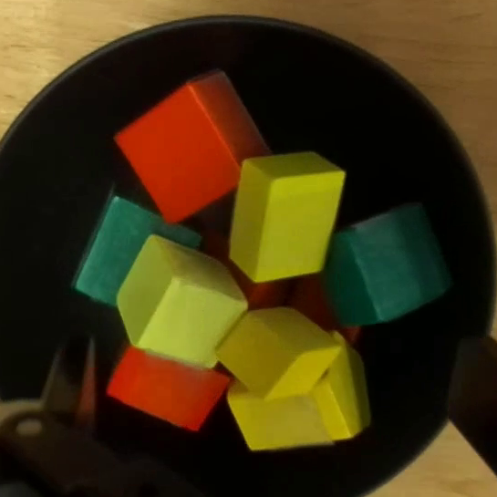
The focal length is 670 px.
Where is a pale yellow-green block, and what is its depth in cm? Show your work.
Pixel: (288, 184)
Edge pixels: (275, 279), (296, 153)
Span in the image = sqrt((296 - 275)**2 + (279 - 153)**2) = 128 px
Real span ~ 4.1 cm
Distance from the camera = focal length * real span / span in the image = 670 * 4.1 / 128 = 21.5 cm
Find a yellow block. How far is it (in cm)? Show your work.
Pixel: (276, 350)
Edge pixels: (238, 322), (315, 383)
Span in the image = sqrt((315 - 238)**2 + (383 - 322)**2) = 98 px
Real span ~ 3.2 cm
Distance from the camera = focal length * real span / span in the image = 670 * 3.2 / 98 = 21.9 cm
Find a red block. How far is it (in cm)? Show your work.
Pixel: (187, 145)
Edge pixels: (141, 179), (247, 113)
Span in the image = sqrt((247 - 141)**2 + (179 - 113)**2) = 125 px
Real span ~ 4.2 cm
Distance from the camera = focal length * real span / span in the image = 670 * 4.2 / 125 = 22.5 cm
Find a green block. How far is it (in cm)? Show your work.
Pixel: (386, 273)
Edge pixels: (326, 291), (438, 246)
Span in the image = sqrt((438 - 326)**2 + (291 - 246)**2) = 121 px
Real span ~ 3.9 cm
Distance from the camera = focal length * real span / span in the image = 670 * 3.9 / 121 = 21.6 cm
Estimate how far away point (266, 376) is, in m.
0.22
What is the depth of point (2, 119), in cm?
27.1
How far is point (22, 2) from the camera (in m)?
0.26
